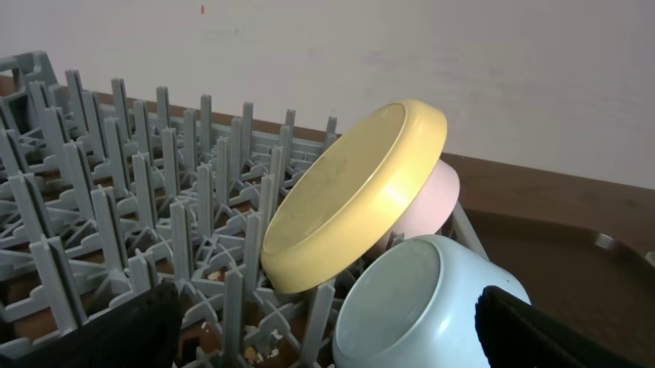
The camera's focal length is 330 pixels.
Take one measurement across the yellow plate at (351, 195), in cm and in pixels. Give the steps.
Physical size ≈ 16.0 cm
Edge pixels: (269, 278), (437, 110)
Size in the image = √((437 − 269)² + (278 − 110)²) = 238 px
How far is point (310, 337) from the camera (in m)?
0.214
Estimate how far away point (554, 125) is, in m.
0.605
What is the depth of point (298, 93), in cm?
57.9
